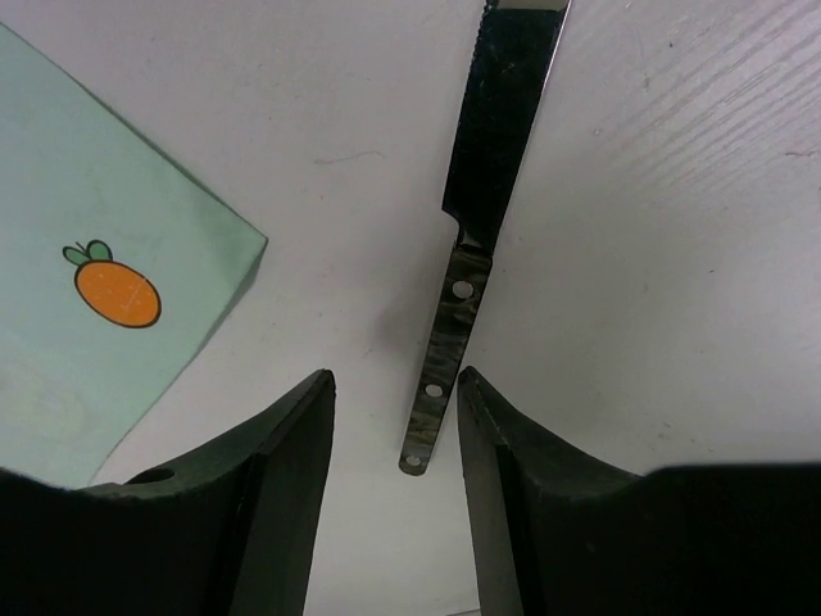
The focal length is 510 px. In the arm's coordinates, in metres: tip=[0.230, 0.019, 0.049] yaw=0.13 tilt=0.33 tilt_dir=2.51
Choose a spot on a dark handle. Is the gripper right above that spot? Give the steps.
Dark handle: at (468, 266)
Going straight down, the gripper lands at: (418, 316)
Offset right in the picture: about 0.016 m
Offset up in the picture: about 0.024 m
Picture right, in the arm's axes = (cos(yaw), sin(yaw)) = (cos(0.13), sin(0.13)) = (0.992, 0.130)
Picture up, in the arm's axes = (-sin(yaw), cos(yaw)) = (-0.130, 0.992)
Move = offset right * picture right + offset up * picture up = 0.016 * (0.992, 0.130) + 0.024 * (-0.130, 0.992) = (0.013, 0.026) m
Goal = tip + move = (0.230, 0.019) + (0.013, 0.026) = (0.243, 0.045) m
Length of the move = sqrt(0.013^2 + 0.026^2) = 0.029 m
Lined up (within 0.02 m)? 0.029 >= 0.02, so no
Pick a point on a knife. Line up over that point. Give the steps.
Knife: at (520, 31)
Going straight down, the gripper lands at: (418, 316)
Offset right in the picture: about 0.024 m
Offset up in the picture: about 0.087 m
Picture right, in the arm's axes = (cos(yaw), sin(yaw)) = (cos(0.13), sin(0.13)) = (0.992, 0.130)
Picture up, in the arm's axes = (-sin(yaw), cos(yaw)) = (-0.130, 0.992)
Move = offset right * picture right + offset up * picture up = 0.024 * (0.992, 0.130) + 0.087 * (-0.130, 0.992) = (0.012, 0.089) m
Goal = tip + move = (0.230, 0.019) + (0.012, 0.089) = (0.242, 0.108) m
Length of the move = sqrt(0.012^2 + 0.089^2) = 0.090 m
Already lined up (within 0.02 m)? 0.090 >= 0.02, so no
